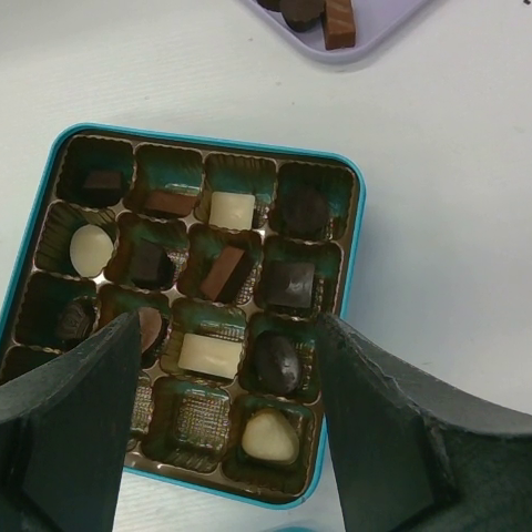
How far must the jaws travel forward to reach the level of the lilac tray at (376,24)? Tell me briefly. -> The axial distance from the jaws to the lilac tray at (376,24) is 26 centimeters.
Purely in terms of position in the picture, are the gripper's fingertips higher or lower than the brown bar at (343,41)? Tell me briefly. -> The gripper's fingertips are lower in the picture.
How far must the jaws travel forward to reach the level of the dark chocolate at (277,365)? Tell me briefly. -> The axial distance from the jaws to the dark chocolate at (277,365) is 4 centimeters.
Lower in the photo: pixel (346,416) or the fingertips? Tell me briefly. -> Pixel (346,416) is lower in the photo.
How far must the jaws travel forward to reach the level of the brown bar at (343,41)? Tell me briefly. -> The axial distance from the jaws to the brown bar at (343,41) is 25 centimeters.
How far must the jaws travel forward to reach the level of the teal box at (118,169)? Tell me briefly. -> The axial distance from the jaws to the teal box at (118,169) is 16 centimeters.
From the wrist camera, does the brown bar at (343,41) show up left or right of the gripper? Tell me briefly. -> In this image, the brown bar at (343,41) sits on the gripper's right.
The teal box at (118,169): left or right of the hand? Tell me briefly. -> With respect to the fingers, the teal box at (118,169) is located on the left.
